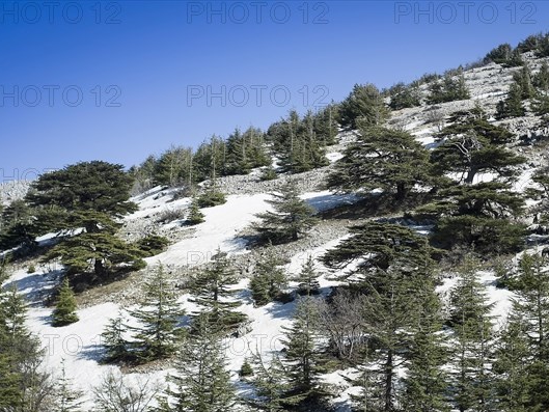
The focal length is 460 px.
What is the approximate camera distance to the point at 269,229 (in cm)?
3897

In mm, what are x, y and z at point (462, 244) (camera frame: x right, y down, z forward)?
(12261, 2507, 29511)

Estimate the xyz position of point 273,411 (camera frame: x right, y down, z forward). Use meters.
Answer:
(-0.03, 7.19, 16.02)

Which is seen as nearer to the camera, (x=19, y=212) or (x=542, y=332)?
(x=542, y=332)

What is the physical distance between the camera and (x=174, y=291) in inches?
1341

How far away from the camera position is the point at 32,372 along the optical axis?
21828 millimetres

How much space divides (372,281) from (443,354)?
8189 mm

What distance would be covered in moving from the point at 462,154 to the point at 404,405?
24.8m

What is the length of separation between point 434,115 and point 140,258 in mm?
54063

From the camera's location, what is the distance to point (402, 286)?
62.7 feet

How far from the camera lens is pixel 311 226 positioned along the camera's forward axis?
129 ft

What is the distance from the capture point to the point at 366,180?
41.2 metres

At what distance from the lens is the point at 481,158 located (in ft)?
110

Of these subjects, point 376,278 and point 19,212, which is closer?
point 376,278

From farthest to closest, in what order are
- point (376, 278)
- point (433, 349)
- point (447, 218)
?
point (447, 218) → point (376, 278) → point (433, 349)

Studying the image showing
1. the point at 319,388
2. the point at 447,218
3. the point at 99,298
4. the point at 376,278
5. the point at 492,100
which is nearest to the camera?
the point at 319,388

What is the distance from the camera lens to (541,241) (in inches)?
1144

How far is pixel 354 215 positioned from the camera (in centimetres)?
4161

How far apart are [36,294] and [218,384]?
92.8 feet

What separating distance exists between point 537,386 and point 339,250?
12.6 metres

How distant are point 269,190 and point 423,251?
3130cm

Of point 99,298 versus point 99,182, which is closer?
point 99,298

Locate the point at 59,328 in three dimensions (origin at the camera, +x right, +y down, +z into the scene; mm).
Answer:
(-14888, 8495, 32224)
